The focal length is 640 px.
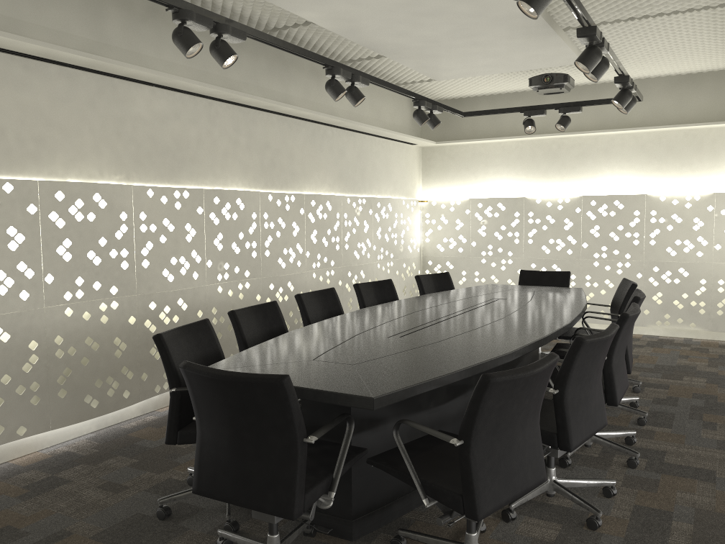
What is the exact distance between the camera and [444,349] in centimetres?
265

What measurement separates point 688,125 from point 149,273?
4.96 meters

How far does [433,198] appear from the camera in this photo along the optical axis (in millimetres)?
7456

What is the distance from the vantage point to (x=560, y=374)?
2.42m

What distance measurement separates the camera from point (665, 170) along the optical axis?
20.5ft

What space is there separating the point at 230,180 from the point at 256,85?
793 mm

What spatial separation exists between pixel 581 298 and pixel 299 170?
8.18ft

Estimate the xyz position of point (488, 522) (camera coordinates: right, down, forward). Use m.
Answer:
(0.50, 0.99, 2.52)

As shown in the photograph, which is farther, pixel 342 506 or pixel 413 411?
pixel 413 411

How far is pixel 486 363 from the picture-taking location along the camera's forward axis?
8.00 feet

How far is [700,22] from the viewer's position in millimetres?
4305

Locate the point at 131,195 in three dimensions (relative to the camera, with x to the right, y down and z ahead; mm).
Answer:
(-1357, -451, 3757)

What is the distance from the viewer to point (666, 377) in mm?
4746

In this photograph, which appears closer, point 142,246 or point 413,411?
point 413,411

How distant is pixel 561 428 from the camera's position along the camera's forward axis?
2.43m

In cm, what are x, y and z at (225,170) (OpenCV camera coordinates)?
(-98, -72, 454)

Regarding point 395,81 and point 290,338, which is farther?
point 395,81

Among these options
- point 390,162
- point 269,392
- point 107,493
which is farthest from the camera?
point 390,162

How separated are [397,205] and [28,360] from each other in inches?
169

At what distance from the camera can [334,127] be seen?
578cm

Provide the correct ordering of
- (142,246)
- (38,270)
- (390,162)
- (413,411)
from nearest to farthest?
(413,411) < (38,270) < (142,246) < (390,162)

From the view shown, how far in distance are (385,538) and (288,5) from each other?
2.28 m

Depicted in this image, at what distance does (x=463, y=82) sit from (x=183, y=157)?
310 centimetres
